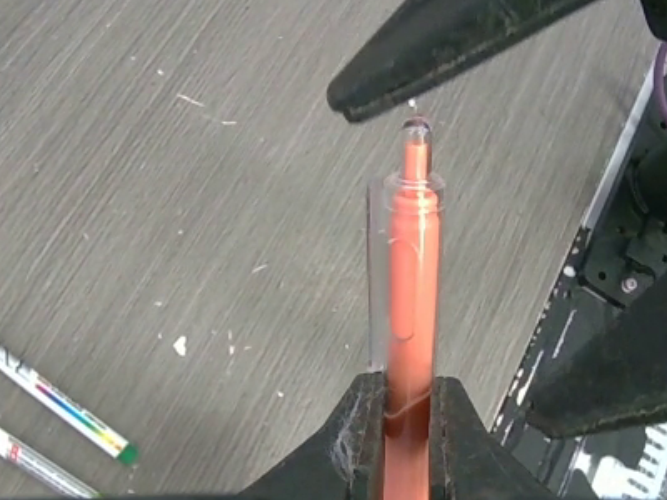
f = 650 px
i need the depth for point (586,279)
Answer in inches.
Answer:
Approximately 17.2 inches.
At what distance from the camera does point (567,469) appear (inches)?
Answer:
Around 15.8 inches.
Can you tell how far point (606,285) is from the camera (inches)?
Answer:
17.2 inches from the camera.
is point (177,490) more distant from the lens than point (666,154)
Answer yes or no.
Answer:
no
